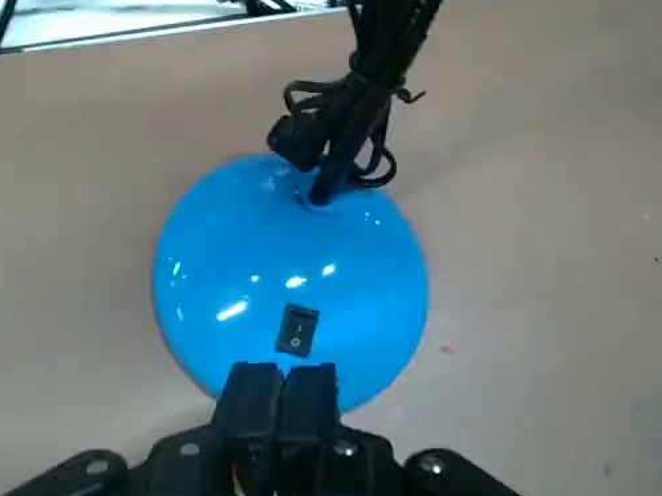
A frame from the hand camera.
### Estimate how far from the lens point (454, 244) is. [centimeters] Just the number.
30.0

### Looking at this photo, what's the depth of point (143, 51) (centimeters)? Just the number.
29.5

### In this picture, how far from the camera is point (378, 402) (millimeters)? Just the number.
252

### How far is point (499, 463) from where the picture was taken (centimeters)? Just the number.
25.6

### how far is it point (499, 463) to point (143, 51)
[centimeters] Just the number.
29.7

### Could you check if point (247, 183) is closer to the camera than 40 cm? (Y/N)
Y

